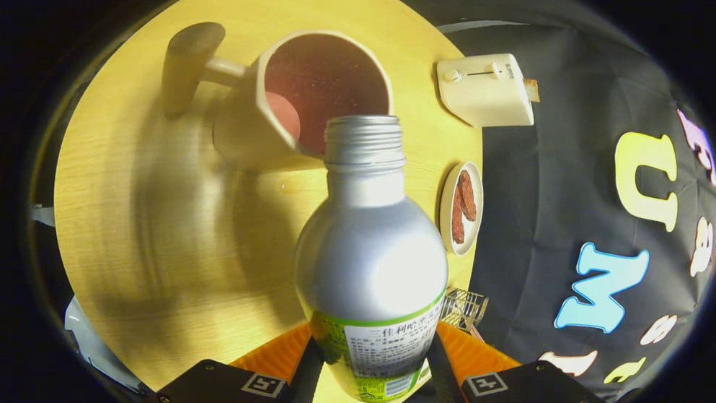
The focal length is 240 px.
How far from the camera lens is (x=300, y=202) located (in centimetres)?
24.2

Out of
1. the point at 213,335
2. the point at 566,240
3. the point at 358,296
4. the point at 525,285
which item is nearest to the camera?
the point at 358,296

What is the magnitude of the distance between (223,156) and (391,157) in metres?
0.176

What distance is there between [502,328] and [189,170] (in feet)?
3.043

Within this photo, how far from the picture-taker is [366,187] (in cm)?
8.0

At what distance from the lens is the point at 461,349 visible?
0.281ft

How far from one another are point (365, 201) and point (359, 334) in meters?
0.057

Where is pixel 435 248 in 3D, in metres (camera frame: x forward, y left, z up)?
(0.083, -0.029, -0.020)

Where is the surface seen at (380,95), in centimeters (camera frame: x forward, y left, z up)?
(15.9, -1.5, 9.0)

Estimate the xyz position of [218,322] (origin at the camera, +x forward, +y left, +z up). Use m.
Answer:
(0.173, 0.142, -0.129)

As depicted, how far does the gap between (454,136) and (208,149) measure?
0.479m

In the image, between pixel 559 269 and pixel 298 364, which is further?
pixel 559 269

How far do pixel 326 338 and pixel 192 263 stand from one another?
6.26 inches

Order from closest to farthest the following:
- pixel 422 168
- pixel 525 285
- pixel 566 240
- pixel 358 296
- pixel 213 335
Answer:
pixel 358 296
pixel 213 335
pixel 422 168
pixel 566 240
pixel 525 285

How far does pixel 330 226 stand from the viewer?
0.265ft

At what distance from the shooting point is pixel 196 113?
0.168 meters

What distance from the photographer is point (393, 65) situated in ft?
1.103

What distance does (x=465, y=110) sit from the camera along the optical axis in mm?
433

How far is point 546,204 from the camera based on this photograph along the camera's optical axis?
522 millimetres

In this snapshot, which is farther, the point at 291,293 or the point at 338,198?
the point at 291,293

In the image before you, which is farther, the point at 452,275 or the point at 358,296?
the point at 452,275

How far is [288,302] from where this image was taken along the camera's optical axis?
0.225m

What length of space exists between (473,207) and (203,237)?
522 mm
